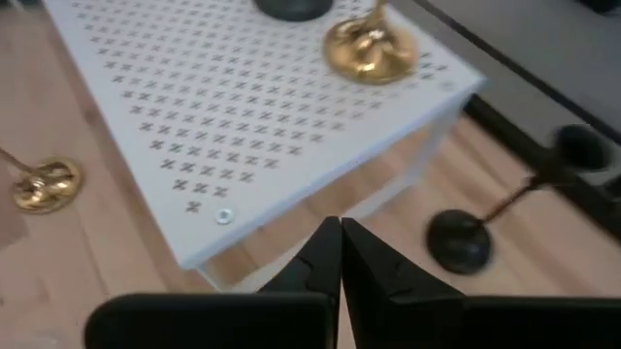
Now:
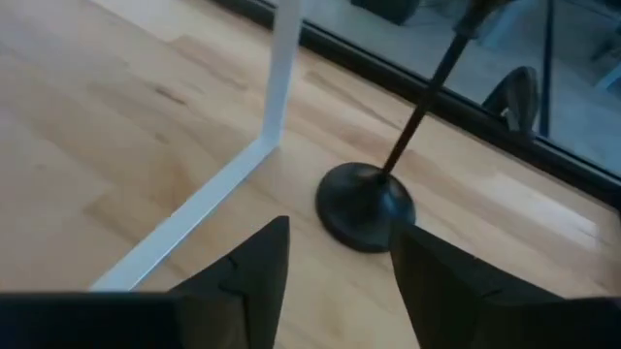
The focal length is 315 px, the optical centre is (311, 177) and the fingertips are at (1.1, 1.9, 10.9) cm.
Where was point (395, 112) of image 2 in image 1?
[511, 175]
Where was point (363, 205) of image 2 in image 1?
[456, 242]
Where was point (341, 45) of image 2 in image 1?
[489, 112]
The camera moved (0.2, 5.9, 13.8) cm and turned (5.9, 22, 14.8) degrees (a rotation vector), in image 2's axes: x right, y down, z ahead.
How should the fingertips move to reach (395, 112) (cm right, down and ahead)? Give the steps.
Match in image 1: (511, 175)
Lens distortion: small
Corrected for the turn = (511, 175) rotated by (-5.9, -22, -14.8) degrees = (368, 176)
Disparity in y = 176 − 112 = 64 px
Pixels from centre = 176 − 177 = -1 px
Depth = (focal length × move down − pixels from centre × move ahead) / disparity = (315 × 5.9 − (-1) × 13.8) / 64 = (1858.5 − (-13.8)) / 64 = 1872.3 / 64 = 29.3 cm
Right of the camera = (x − centre x) × depth / focal length = (395 − 311) × 29.3 / 315 = 7.8 cm
Down from the camera = (y − centre y) × depth / focal length = (112 − 177) × 29.3 / 315 = -6.0 cm
Offset = (right, down, depth) − fingertips = (7.8, -6.0, 29.3) − (1.1, 1.9, 10.9) = (6.7, -7.9, 18.4) cm
Between the fingers? no
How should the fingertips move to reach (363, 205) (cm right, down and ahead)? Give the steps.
Match in image 1: (456, 242)
Lens distortion: small
Corrected for the turn = (456, 242) rotated by (-5.9, -22, -14.8) degrees = (343, 247)
Disparity in y = 247 − 205 = 42 px
Pixels from centre = 247 − 177 = 70 px
Depth = (focal length × move down − pixels from centre × move ahead) / disparity = (315 × 5.9 − 70 × 13.8) / 42 = (1858.5 − 966) / 42 = 892.5 / 42 = 21.2 cm
Right of the camera = (x − centre x) × depth / focal length = (363 − 311) × 21.2 / 315 = 3.5 cm
Down from the camera = (y − centre y) × depth / focal length = (205 − 177) × 21.2 / 315 = 1.9 cm
Offset = (right, down, depth) − fingertips = (3.5, 1.9, 21.2) − (1.1, 1.9, 10.9) = (2.4, 0.0, 10.3) cm
Between the fingers? no
